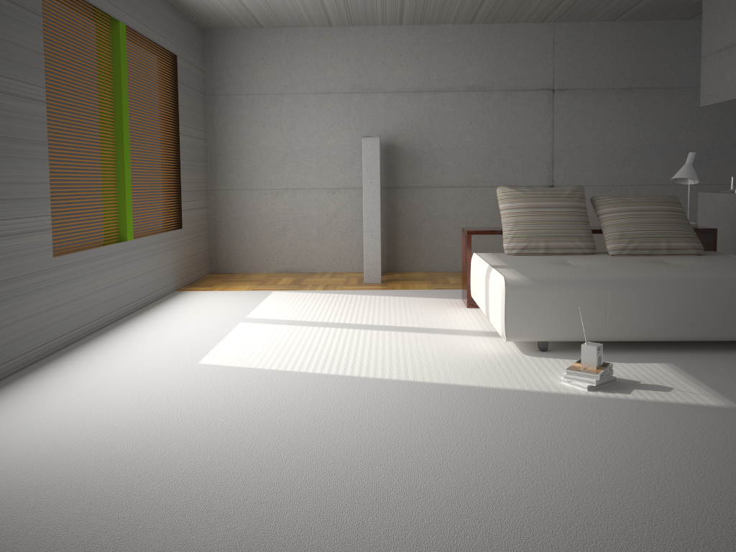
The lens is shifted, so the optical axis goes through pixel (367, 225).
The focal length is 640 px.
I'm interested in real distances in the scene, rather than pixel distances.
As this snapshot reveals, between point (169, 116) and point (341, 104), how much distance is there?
83.7 inches

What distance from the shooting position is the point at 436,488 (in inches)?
95.2

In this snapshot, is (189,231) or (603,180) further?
(603,180)

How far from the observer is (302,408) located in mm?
3288

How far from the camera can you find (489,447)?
2.78 meters

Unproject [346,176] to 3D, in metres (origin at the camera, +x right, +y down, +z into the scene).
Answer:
(-0.28, -0.63, 8.20)

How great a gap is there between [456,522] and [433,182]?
6214mm

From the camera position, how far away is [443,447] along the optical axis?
9.15ft

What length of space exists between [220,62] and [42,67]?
399cm

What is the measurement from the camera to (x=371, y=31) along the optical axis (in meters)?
8.06

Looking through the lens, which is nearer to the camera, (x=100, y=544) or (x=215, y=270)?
(x=100, y=544)

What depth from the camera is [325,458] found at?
269 centimetres

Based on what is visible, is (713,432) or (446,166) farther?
(446,166)

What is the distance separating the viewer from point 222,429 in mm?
3021

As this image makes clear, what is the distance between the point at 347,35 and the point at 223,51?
1.61 meters

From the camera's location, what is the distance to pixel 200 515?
2237mm

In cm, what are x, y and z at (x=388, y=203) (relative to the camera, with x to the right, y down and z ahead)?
(26, -29, 820)

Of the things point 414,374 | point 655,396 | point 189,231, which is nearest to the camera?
point 655,396

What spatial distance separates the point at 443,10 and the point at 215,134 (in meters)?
3.24

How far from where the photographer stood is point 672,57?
7.97 meters

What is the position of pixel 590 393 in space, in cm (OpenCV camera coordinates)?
(122, 92, 347)

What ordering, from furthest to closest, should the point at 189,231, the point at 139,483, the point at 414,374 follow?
1. the point at 189,231
2. the point at 414,374
3. the point at 139,483

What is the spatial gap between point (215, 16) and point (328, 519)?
6.59m
